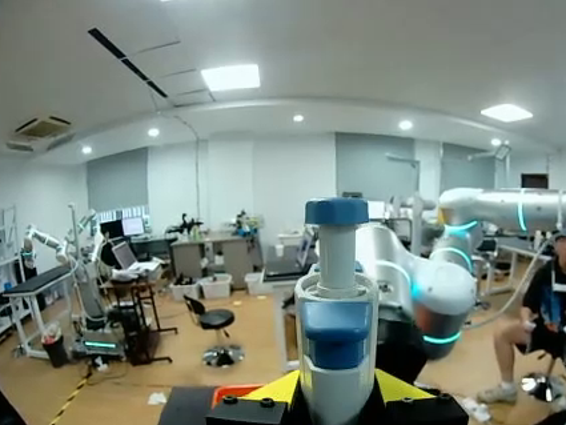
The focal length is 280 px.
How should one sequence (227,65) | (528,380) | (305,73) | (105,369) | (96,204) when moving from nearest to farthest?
(528,380) → (105,369) → (227,65) → (305,73) → (96,204)

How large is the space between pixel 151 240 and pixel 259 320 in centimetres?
290.2

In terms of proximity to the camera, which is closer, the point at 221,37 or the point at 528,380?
the point at 528,380

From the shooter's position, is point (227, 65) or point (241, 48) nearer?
point (241, 48)

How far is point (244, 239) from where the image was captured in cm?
385.6

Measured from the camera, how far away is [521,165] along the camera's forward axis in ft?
16.633

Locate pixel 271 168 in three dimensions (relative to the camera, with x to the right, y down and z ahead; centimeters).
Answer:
(-23.3, -81.1, 519.0)

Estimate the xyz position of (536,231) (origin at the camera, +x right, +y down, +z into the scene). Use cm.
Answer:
(54.8, 1.1, 44.0)

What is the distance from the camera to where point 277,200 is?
17.088ft

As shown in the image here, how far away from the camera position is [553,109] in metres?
2.344

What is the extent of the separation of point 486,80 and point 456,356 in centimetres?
290.8

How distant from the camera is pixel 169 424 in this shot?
0.509 m

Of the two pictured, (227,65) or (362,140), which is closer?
(227,65)

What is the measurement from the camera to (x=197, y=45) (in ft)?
6.811

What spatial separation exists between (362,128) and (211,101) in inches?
110.50

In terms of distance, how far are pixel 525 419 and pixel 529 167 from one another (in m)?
6.370

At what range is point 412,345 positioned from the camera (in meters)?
0.200

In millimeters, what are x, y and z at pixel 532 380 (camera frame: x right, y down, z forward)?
(1739, 1123, 1141)

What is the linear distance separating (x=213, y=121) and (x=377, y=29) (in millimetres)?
2932

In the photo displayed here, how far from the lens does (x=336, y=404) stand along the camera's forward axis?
0.074 meters

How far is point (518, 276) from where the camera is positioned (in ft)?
11.008

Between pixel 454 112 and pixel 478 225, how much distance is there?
4.013 metres

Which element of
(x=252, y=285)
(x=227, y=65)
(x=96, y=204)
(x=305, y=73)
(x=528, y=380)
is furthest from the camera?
(x=96, y=204)
